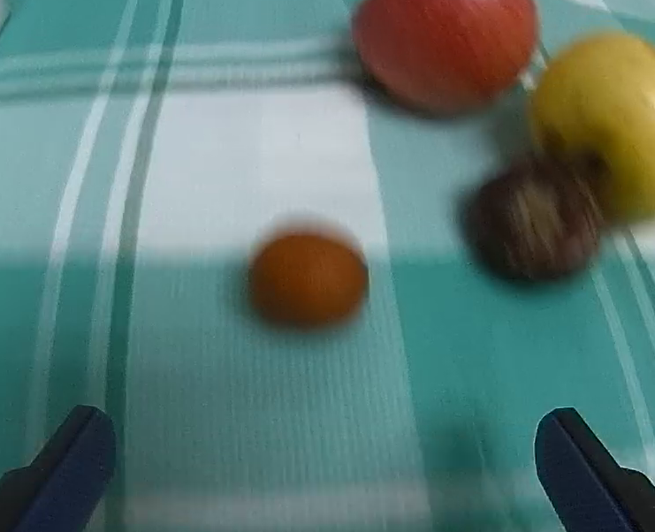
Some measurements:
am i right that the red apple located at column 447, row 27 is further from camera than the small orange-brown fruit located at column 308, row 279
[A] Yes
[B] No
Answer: A
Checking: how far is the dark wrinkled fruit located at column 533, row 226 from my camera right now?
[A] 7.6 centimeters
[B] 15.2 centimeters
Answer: B
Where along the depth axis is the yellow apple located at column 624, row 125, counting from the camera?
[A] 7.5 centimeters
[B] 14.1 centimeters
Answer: B
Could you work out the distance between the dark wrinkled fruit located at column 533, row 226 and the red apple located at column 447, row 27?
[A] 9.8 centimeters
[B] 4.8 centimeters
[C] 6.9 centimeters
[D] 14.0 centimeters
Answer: C
